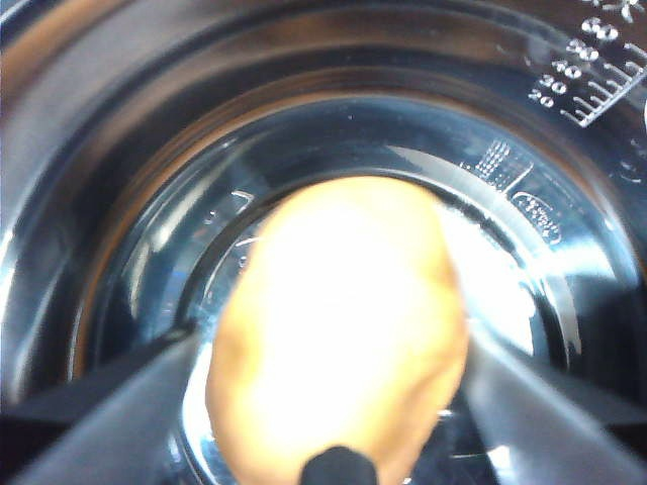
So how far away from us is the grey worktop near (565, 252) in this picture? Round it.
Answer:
Not in view
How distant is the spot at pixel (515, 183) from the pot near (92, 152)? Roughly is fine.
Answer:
127 mm
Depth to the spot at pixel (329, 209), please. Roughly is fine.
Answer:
99 mm
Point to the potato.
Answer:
(339, 323)
